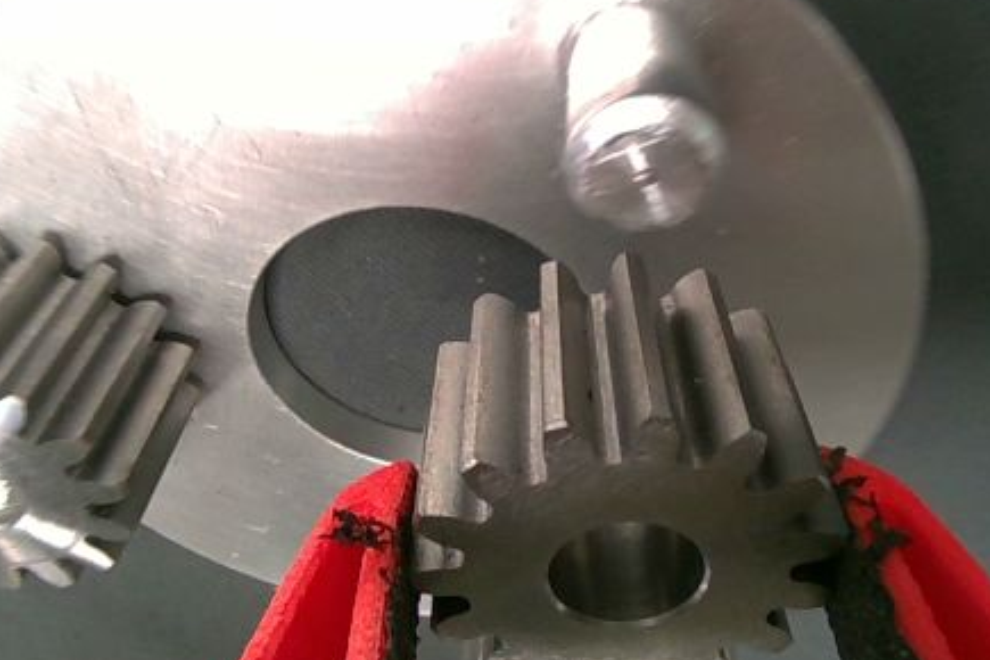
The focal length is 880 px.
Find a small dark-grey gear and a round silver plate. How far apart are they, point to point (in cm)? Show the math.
Small dark-grey gear: pixel (629, 506), depth: about 7.7 cm
Round silver plate: pixel (285, 35), depth: about 9.9 cm
Difference across the image: about 5.9 cm
Depth difference = 9.9 - 7.7 = 2.2 cm
Straight-line distance = sqrt(difference across the image^2 + depth difference^2) = sqrt(5.9^2 + 2.2^2) = 6.3 cm
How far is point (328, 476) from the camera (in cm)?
14.2
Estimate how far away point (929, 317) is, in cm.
12.4
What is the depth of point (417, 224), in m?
0.118
